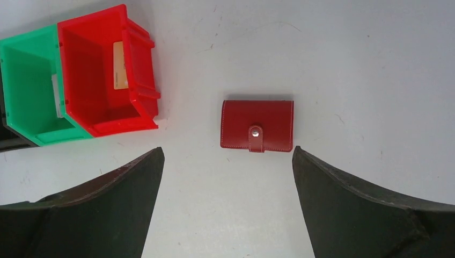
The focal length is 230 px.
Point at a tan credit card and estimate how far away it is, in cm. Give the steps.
Location: (120, 80)
Edges: (119, 41), (121, 88)
Size in the image = √((121 - 119)² + (88 - 41)²) = 47 px
Actual size ≈ 8.4 cm
Distance from the camera = focal length · actual size / size in the image = 230 · 8.4 / 47 = 41.1 cm
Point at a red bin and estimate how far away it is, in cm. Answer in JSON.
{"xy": [111, 104], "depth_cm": 41.9}
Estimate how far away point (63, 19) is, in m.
0.441
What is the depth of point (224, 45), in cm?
37.1
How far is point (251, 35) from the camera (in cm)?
36.1
